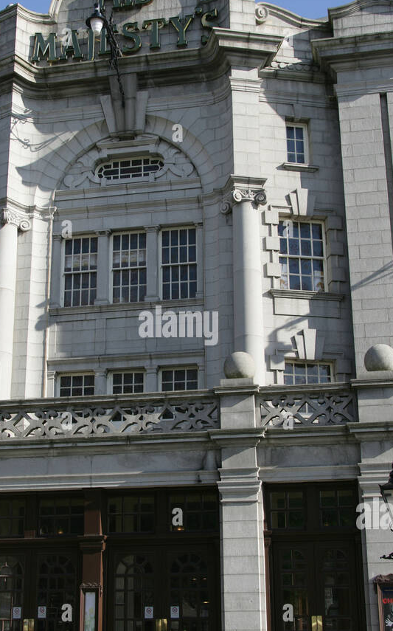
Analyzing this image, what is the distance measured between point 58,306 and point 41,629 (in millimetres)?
10253

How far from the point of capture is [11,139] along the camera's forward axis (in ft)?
88.5

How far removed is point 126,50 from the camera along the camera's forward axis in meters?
27.5

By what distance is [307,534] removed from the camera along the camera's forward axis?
17948 mm

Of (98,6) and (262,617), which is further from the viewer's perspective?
(98,6)

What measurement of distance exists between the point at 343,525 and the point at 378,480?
4.07ft

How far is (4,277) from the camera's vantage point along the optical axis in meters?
25.5

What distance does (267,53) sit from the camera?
26.2 m

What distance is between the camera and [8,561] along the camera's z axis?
1886 cm

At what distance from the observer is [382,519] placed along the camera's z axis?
1736cm

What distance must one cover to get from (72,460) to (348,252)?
10.7 meters

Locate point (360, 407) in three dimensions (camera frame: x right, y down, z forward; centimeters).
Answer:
(344, 194, 1814)

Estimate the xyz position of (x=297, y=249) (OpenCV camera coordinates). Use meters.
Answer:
(2.98, -1.93, 25.69)

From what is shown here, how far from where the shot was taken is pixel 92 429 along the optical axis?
1896 cm

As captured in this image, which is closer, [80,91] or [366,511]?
[366,511]

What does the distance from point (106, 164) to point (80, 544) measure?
43.1 ft

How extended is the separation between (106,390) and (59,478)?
6.10 metres

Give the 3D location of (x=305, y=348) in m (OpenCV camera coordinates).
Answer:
(3.07, 0.94, 24.32)

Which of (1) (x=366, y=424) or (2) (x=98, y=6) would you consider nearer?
(1) (x=366, y=424)

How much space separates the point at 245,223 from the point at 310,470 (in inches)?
349

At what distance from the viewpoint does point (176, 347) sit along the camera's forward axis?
2462 cm
